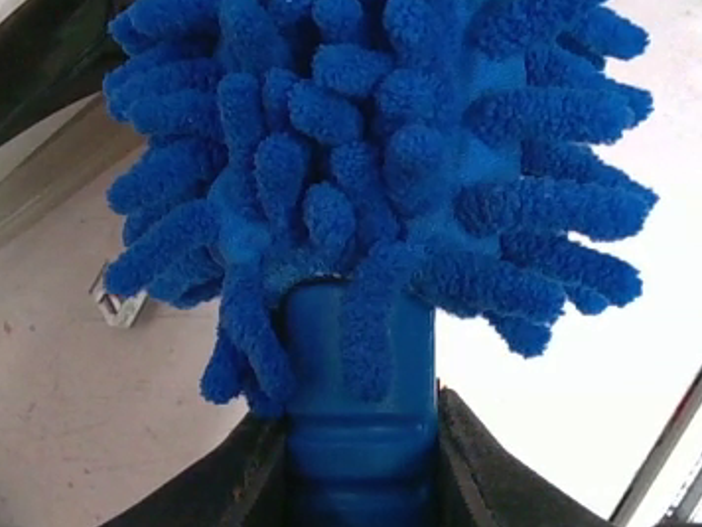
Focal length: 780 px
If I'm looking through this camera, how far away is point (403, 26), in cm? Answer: Approximately 10.5 cm.
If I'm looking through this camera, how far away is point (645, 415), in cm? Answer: Approximately 26.7 cm.
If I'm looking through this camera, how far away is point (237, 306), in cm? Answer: Approximately 11.6 cm.
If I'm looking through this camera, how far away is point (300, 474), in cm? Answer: Approximately 11.4 cm.
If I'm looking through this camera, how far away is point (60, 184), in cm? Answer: Approximately 28.0 cm.
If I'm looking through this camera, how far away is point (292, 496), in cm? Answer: Approximately 11.4 cm.
